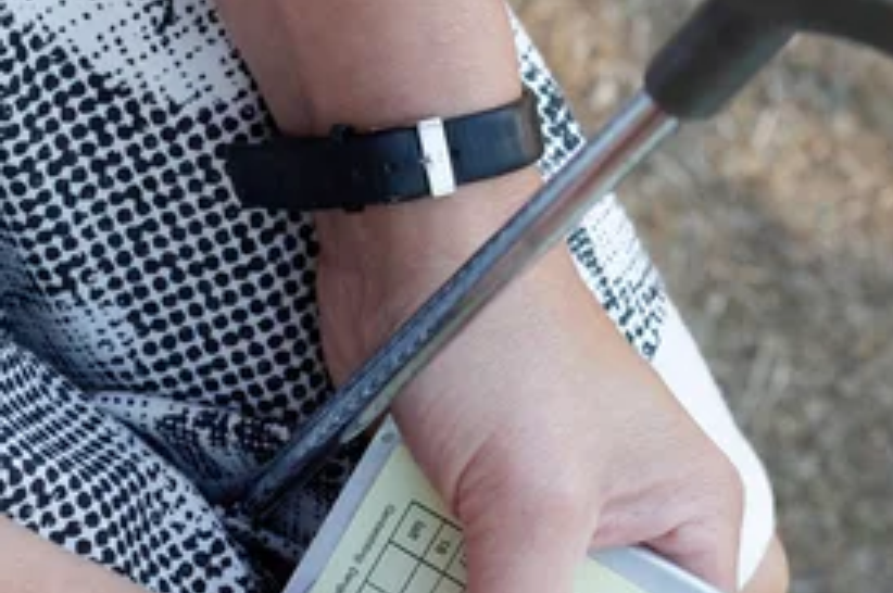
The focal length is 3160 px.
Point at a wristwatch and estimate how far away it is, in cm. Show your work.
Position in the image: (386, 161)
Opposite edges: (233, 184), (542, 138)
Apparent size = sqrt((542 - 233)^2 + (184 - 138)^2) = 312 px
Actual size: about 6.9 cm
Distance from the camera = focal length * actual size / apparent size = 3160 * 6.9 / 312 = 69.9 cm
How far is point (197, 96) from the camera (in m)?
0.696
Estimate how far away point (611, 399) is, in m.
0.703
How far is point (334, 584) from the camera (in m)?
0.694
